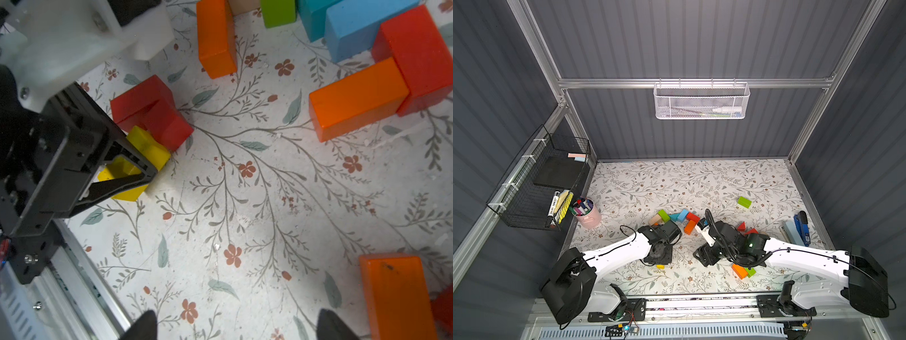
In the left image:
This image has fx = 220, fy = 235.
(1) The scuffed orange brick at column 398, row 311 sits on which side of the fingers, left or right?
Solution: Right
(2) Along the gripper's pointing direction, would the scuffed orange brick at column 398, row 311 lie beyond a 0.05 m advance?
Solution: No
